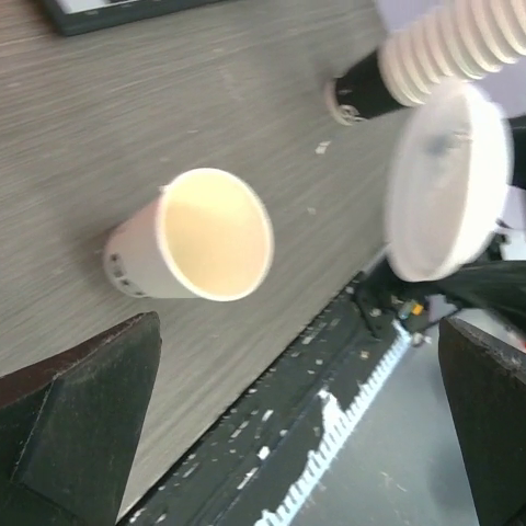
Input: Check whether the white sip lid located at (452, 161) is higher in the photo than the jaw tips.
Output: yes
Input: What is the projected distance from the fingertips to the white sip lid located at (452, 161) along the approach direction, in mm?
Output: 66
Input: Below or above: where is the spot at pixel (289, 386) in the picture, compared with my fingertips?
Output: below
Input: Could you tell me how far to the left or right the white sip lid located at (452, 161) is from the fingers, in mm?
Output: right by 59
